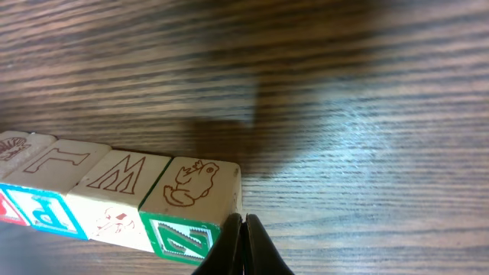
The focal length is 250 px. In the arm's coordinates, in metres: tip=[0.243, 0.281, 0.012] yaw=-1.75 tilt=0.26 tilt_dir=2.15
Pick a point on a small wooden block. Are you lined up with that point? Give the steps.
Small wooden block: pixel (194, 198)
Spot straight below the gripper: (251, 188)
Offset right in the image ≈ -0.018 m
Offset up in the image ≈ 0.013 m, ignoring height (the point only appears below the landing spot because of the viewpoint)
Image right, in the arm's axes = (cos(yaw), sin(yaw)) = (cos(-1.75), sin(-1.75)) = (-0.178, -0.984)
Image up, in the arm's axes = (-sin(yaw), cos(yaw)) = (0.984, -0.178)
Move = offset right · image right + offset up · image up = -0.018 · (-0.178, -0.984) + 0.013 · (0.984, -0.178) = (0.016, 0.015) m
New position = tip + move = (0.243, 0.281) + (0.016, 0.015) = (0.259, 0.296) m
Distance to move = √(0.016² + 0.015²) = 0.022 m
Lined up (within 0.02 m)? 0.022 ≥ 0.02, so no
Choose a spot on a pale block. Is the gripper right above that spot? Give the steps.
Pale block: pixel (36, 186)
Spot straight below the gripper: (251, 188)
Offset right in the image ≈ -0.079 m
Offset up in the image ≈ 0.013 m
Image right, in the arm's axes = (cos(yaw), sin(yaw)) = (cos(-1.75), sin(-1.75)) = (-0.178, -0.984)
Image up, in the arm's axes = (-sin(yaw), cos(yaw)) = (0.984, -0.178)
Move = offset right · image right + offset up · image up = -0.079 · (-0.178, -0.984) + 0.013 · (0.984, -0.178) = (0.027, 0.075) m
New position = tip + move = (0.243, 0.281) + (0.027, 0.075) = (0.270, 0.356) m
Distance to move = √(0.027² + 0.075²) = 0.080 m
Lined up (within 0.02 m)? 0.080 ≥ 0.02, so no
